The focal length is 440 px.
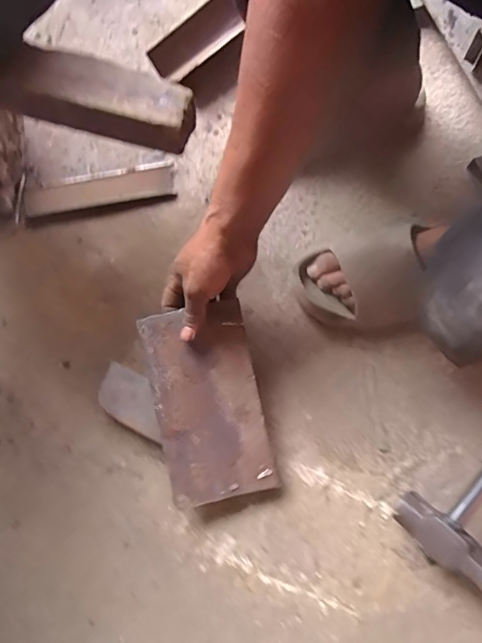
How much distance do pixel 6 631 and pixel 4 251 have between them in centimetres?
45.3

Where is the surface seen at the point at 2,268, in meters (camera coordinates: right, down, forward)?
(-0.315, -0.070, 0.579)

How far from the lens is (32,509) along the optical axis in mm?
513

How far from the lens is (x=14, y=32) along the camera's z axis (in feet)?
1.345

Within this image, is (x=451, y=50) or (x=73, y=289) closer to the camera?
(x=73, y=289)

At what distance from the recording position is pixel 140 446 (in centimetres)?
52.2

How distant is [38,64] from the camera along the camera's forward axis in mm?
431

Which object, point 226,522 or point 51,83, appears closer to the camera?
point 51,83

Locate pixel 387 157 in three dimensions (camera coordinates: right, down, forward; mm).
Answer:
(204, -227, 609)

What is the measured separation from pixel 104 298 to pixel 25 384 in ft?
0.470

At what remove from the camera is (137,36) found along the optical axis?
68.0 centimetres

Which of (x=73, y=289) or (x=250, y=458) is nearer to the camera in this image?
(x=250, y=458)

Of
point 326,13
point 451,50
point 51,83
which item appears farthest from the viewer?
point 451,50

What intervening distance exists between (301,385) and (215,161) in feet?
1.093

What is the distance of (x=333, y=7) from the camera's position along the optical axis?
1.012 ft

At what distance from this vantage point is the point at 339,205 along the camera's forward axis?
0.598 m

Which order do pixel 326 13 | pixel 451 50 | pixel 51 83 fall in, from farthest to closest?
pixel 451 50
pixel 51 83
pixel 326 13

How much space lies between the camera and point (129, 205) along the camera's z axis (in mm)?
602

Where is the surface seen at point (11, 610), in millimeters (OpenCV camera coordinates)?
(-255, 321, 488)

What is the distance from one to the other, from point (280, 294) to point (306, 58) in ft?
0.948

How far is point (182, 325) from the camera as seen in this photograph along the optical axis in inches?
18.97

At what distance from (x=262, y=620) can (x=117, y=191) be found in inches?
21.88

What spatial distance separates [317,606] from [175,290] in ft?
1.238
